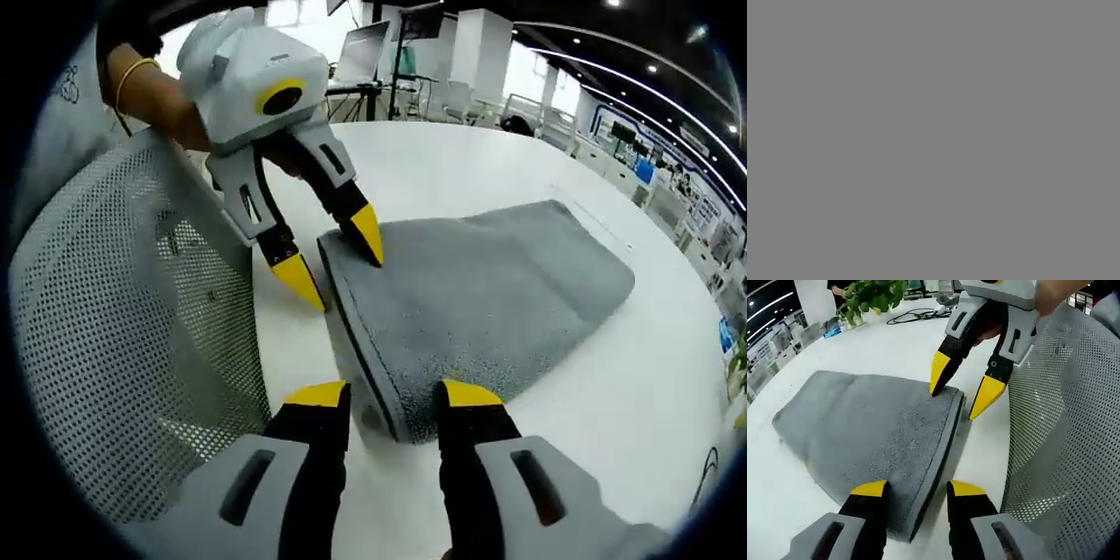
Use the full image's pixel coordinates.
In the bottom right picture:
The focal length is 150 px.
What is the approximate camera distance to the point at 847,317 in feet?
1.630

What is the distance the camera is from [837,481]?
0.391 feet

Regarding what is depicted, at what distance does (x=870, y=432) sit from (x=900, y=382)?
81mm

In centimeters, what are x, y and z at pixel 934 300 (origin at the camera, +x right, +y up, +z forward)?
(3.5, 115.2, 108.3)

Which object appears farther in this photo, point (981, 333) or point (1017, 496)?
point (981, 333)

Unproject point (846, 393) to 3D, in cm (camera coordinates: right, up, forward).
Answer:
(-13.4, 3.9, 19.8)

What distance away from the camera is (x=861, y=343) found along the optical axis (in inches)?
15.92

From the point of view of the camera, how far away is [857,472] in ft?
0.411

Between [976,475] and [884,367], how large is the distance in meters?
0.255

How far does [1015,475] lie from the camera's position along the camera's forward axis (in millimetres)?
127

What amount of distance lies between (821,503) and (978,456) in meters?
0.190

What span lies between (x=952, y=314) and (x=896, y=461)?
170mm

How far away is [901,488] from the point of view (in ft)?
0.375

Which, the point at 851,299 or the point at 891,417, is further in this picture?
the point at 851,299

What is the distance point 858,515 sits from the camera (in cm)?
6.0

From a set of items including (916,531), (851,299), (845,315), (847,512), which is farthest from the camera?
(845,315)

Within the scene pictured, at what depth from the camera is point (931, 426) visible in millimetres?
151
